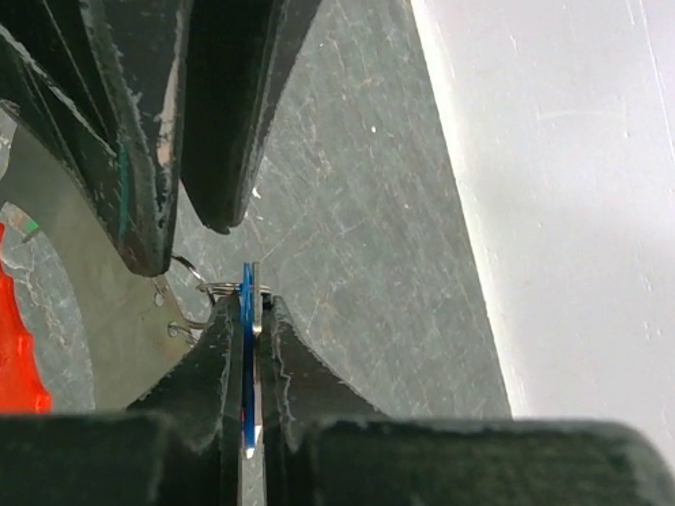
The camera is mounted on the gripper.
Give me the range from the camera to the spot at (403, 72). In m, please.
Approx. 0.731 meters.
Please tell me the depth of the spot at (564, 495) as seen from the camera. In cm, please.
Approx. 3.4 centimeters.
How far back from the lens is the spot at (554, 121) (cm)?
Approx. 73.3 centimeters.
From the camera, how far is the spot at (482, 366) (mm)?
Approx. 788 millimeters.
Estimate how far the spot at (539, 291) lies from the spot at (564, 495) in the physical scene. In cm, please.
Approx. 80.3 centimeters.
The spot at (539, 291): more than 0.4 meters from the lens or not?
Yes.
